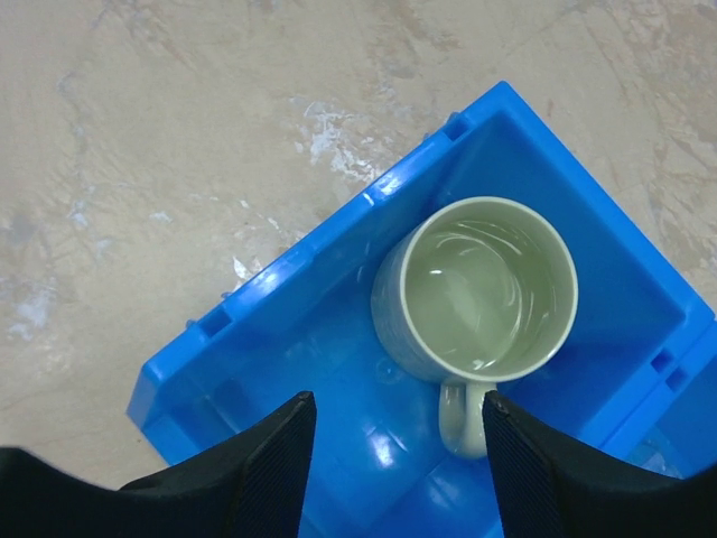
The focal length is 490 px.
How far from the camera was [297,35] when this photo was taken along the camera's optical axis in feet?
1.147

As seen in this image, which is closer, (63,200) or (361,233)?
(361,233)

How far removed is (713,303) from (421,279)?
220mm

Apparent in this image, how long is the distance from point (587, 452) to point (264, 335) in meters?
0.210

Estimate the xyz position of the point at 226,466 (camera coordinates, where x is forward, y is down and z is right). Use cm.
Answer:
(8.3, 3.3, -2.2)

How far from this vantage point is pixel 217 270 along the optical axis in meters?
0.317

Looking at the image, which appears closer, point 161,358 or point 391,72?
point 161,358

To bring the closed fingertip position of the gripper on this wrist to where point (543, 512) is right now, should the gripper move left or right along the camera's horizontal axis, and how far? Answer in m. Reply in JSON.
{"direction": "right", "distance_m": 0.020}

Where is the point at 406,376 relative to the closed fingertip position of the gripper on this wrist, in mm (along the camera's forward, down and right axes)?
(162, 30, 18)

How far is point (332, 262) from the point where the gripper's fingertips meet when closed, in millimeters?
108

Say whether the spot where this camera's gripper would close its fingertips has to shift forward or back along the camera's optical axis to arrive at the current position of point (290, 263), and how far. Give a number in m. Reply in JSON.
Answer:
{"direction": "forward", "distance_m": 0.061}

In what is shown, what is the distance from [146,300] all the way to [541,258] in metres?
0.237

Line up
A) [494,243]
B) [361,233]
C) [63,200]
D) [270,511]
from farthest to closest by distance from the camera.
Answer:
[63,200], [494,243], [361,233], [270,511]

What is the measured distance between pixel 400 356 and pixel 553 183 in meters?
0.127

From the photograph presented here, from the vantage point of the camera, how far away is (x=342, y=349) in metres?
0.309

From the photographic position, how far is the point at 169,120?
1.093 ft

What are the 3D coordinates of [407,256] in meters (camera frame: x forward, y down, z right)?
(0.227, -0.006, 0.023)

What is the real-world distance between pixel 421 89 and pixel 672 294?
0.721 ft

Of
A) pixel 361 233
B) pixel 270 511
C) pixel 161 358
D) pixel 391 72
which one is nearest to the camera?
pixel 270 511

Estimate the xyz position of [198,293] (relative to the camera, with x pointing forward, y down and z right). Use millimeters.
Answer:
(314, 15, -98)

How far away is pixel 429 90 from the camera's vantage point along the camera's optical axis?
0.348 meters

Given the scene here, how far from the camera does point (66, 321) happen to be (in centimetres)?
30.7

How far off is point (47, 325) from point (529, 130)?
0.295m

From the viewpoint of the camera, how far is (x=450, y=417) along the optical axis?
0.269m

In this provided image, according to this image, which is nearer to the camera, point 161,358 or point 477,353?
point 161,358

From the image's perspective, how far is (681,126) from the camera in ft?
1.163

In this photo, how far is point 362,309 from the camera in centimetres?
31.4
